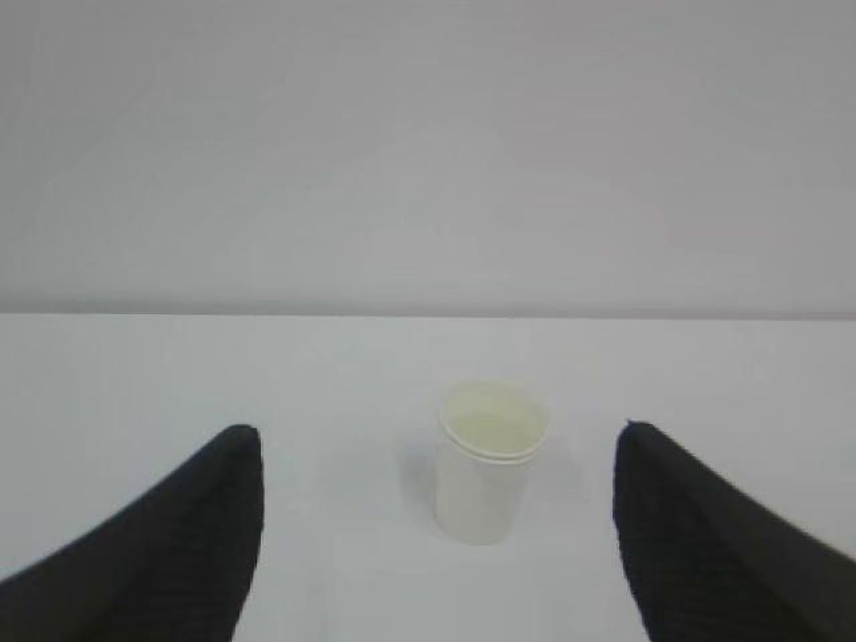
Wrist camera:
Can you estimate how long the cup is?

10.1cm

Tell me if the cup would slide into a 2.9cm opening without touching the sides.

nope

